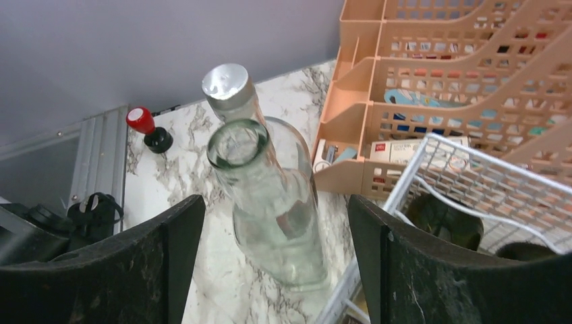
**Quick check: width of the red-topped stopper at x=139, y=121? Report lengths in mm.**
43

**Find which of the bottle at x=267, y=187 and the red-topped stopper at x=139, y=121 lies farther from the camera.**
red-topped stopper

